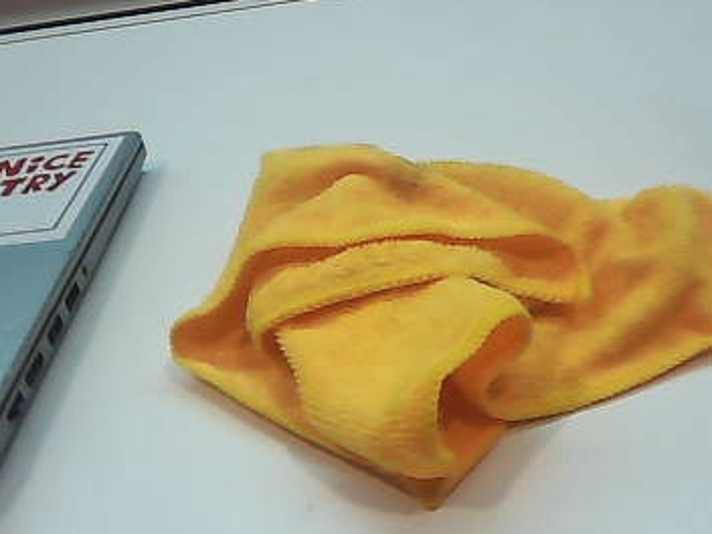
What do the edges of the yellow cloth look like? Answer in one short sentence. The edges are finished with a row of small, toothed-looking stitches.
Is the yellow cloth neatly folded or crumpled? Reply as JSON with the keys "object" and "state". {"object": "yellow cloth", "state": "crumpled"}
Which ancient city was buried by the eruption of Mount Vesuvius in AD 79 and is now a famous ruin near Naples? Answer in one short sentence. The city was Pompeii.
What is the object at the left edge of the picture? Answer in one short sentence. It is a closed grey laptop, only partly in view.
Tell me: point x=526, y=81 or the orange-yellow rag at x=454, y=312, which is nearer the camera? the orange-yellow rag at x=454, y=312
